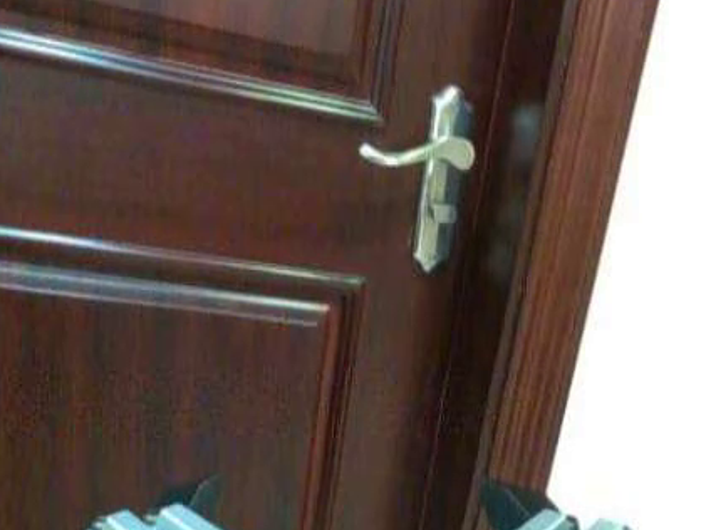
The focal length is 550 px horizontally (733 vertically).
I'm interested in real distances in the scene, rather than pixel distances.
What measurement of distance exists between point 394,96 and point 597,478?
0.403 meters

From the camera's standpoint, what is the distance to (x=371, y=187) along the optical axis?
2.013 feet

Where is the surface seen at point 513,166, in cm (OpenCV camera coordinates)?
(16.4, -7.5, 57.6)

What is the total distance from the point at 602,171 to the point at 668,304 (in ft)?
0.560

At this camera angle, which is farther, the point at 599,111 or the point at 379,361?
the point at 379,361

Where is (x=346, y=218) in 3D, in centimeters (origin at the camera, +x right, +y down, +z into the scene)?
(-0.8, -3.8, 61.4)

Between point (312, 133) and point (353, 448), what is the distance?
289 millimetres

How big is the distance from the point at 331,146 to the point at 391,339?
184 millimetres

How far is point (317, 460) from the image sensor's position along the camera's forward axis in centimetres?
66.2

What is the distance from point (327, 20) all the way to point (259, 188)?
14.7cm

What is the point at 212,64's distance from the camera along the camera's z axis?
0.554 m

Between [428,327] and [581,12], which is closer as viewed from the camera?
[581,12]

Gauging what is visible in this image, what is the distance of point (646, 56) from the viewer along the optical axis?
56.0 centimetres

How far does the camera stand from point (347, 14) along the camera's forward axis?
573mm

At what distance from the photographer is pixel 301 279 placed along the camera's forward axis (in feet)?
2.020

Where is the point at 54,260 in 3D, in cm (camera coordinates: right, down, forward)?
(-31.2, -0.3, 55.8)

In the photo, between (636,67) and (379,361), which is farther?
(379,361)

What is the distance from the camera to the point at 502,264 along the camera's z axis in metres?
0.582

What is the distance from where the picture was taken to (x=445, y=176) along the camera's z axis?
0.615m

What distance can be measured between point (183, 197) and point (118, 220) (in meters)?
0.070

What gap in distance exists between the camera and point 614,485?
647 millimetres
